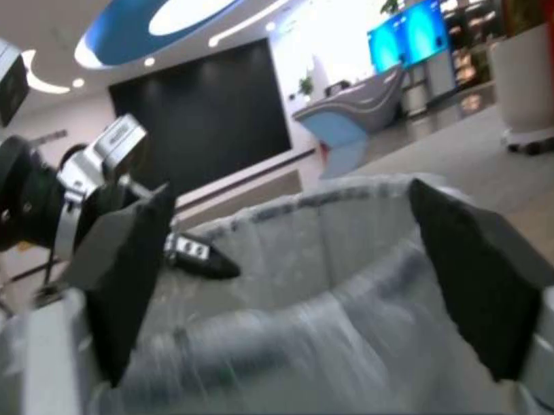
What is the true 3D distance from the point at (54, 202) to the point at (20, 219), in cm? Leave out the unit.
2.3
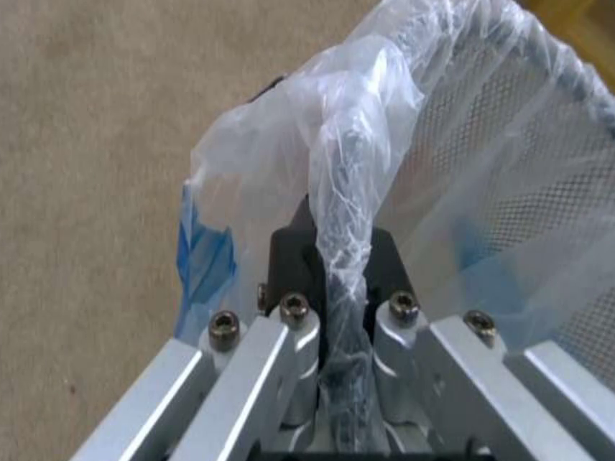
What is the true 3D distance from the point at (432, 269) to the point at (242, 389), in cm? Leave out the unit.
19.6
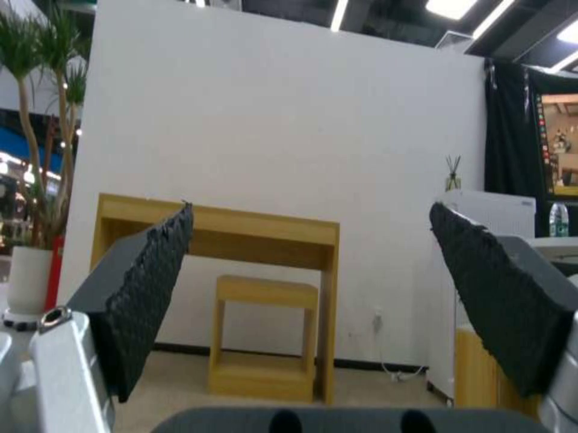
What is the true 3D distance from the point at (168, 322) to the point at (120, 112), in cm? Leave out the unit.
121.6
